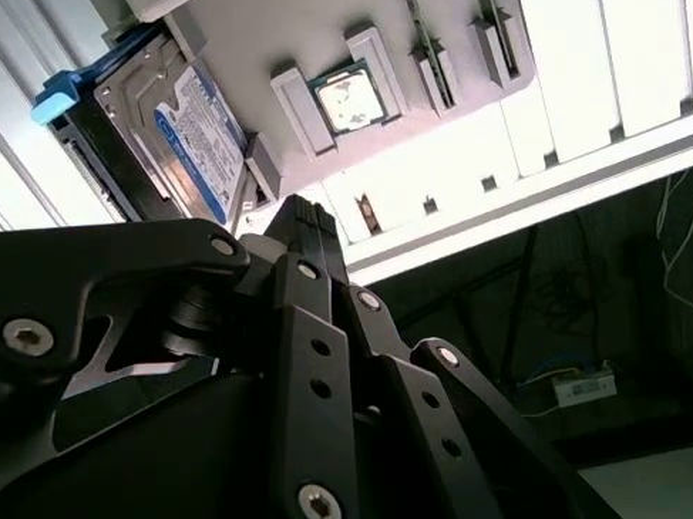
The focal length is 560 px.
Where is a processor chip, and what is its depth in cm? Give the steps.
Location: (347, 94)
Opposite edges: (337, 71), (360, 128)
Size in the image = sqrt((360 - 337)**2 + (128 - 71)**2) = 61 px
Real size ~ 3.6 cm
Distance from the camera = focal length * real size / size in the image = 560 * 3.6 / 61 = 33.0 cm
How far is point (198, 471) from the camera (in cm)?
7.2
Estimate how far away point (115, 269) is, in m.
0.092
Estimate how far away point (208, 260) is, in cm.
10.7
